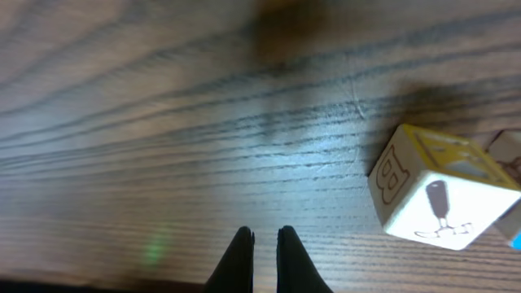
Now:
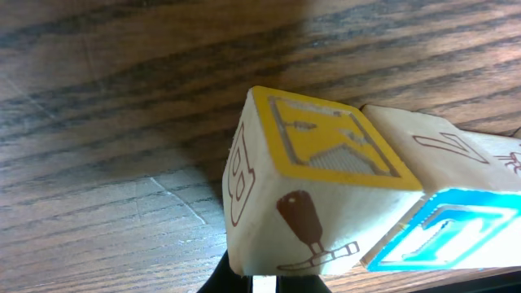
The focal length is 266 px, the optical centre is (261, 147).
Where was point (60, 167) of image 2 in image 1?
[343, 145]
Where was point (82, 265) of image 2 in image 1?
[303, 219]
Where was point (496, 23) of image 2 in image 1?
out of view
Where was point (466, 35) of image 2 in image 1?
out of view
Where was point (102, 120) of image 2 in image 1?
[387, 118]
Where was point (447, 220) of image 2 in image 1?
out of view
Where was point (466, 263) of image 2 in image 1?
out of view
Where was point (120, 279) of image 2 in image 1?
[317, 238]
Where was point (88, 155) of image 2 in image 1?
[364, 140]
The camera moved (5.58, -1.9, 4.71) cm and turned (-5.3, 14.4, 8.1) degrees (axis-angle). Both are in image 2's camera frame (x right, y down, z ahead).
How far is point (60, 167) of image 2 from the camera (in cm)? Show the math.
Match in image 1: (343, 145)
Lens distortion: small
Corrected for the turn = (343, 145) rotated by (5.3, -14.4, -8.1) degrees = (271, 114)
Disparity in x = 271 - 60 = 211 px
Pixels from centre = 271 - 261 = 10 px
Depth = (focal length * move right - pixels from centre * move ahead) / disparity = (266 * 5.58 - 10 * 4.71) / 211 = (1484.28 - 47.1) / 211 = 1437.18 / 211 = 6.8 cm
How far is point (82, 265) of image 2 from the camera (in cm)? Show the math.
Match in image 1: (303, 219)
Lens distortion: small
Corrected for the turn = (303, 219) rotated by (5.3, -14.4, -8.1) degrees = (243, 191)
Disparity in x = 243 - 82 = 161 px
Pixels from centre = 243 - 261 = -18 px
Depth = (focal length * move right - pixels from centre * move ahead) / disparity = (266 * 5.58 - (-18) * 4.71) / 161 = (1484.28 - (-84.78)) / 161 = 1569.06 / 161 = 9.7 cm
